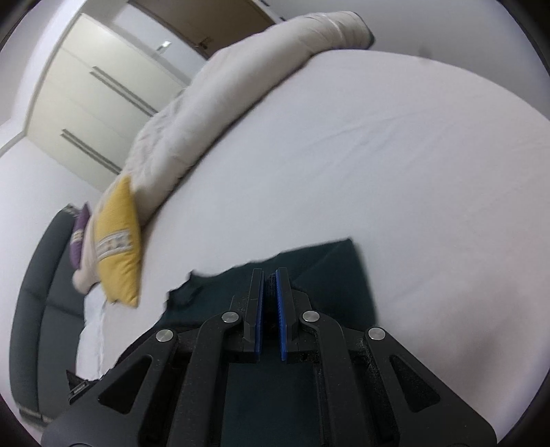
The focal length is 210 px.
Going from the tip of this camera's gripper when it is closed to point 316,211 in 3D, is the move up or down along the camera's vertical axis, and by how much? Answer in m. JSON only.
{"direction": "up", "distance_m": 0.052}

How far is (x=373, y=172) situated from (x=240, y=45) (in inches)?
29.07

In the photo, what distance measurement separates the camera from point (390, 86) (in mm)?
217

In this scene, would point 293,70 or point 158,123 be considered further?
point 158,123

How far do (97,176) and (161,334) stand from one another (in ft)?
9.745

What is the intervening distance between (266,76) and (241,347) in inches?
21.24

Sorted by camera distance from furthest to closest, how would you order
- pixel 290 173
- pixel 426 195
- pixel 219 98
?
pixel 219 98 → pixel 290 173 → pixel 426 195

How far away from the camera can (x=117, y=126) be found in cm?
171.1

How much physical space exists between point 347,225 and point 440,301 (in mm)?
120

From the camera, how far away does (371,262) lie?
172mm

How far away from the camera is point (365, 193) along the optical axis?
203 millimetres

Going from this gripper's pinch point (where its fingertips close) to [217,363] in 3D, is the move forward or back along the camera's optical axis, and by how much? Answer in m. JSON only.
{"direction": "back", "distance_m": 0.077}

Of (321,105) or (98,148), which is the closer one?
(321,105)

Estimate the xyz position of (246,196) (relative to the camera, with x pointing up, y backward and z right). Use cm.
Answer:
(4.7, -34.8, -3.3)

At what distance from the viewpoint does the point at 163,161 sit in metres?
0.608

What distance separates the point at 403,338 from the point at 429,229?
0.094m

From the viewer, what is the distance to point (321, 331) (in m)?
0.069

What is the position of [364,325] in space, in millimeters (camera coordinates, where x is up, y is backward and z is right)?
(-83, -148, 80)

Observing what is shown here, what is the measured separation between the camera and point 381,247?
0.562 ft

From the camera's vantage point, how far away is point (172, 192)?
2.271 ft

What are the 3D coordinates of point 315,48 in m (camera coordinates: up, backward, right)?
(0.414, -0.358, 0.114)

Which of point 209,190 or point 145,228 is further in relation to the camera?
point 145,228

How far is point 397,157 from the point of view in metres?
0.188

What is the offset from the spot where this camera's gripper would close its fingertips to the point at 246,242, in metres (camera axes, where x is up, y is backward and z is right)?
(0.012, -0.173, -0.030)

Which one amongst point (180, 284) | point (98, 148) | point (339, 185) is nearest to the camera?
point (339, 185)

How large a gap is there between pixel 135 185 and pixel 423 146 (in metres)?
0.811

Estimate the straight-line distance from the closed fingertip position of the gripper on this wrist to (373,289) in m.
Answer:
0.098
